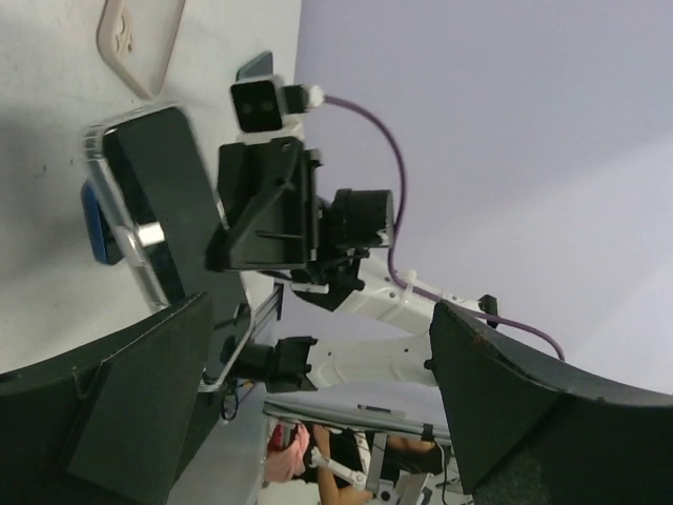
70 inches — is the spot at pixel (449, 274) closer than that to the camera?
Yep.

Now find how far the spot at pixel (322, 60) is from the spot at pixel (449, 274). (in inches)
About 20.9 inches.

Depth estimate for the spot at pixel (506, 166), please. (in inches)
About 33.6 inches.

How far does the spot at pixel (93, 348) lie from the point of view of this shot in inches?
About 3.7 inches.

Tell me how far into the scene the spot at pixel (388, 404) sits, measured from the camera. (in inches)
About 39.8 inches.

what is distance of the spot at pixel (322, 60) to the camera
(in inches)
About 33.7 inches.

